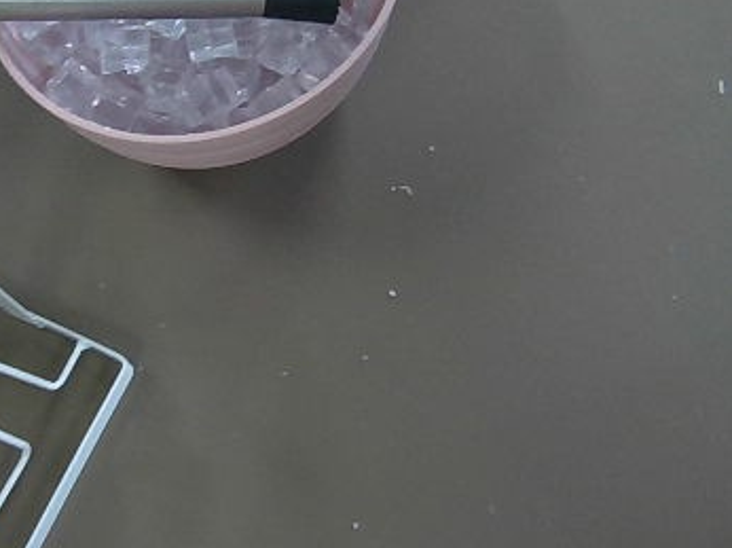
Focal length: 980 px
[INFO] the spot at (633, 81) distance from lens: 0.518 metres
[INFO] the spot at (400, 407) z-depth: 0.464 metres
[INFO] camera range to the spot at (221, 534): 0.446 metres
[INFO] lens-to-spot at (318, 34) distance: 0.465 metres
